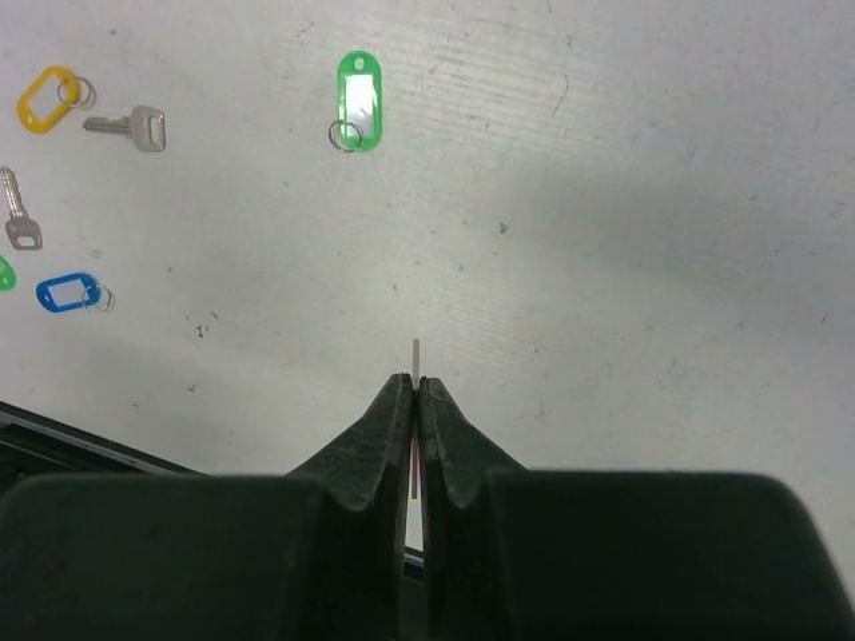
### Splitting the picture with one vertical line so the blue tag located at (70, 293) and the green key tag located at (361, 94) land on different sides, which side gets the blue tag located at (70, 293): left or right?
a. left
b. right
a. left

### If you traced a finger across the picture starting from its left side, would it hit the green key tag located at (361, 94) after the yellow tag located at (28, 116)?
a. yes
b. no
a. yes

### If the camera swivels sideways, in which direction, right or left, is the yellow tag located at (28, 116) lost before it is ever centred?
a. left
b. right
b. right

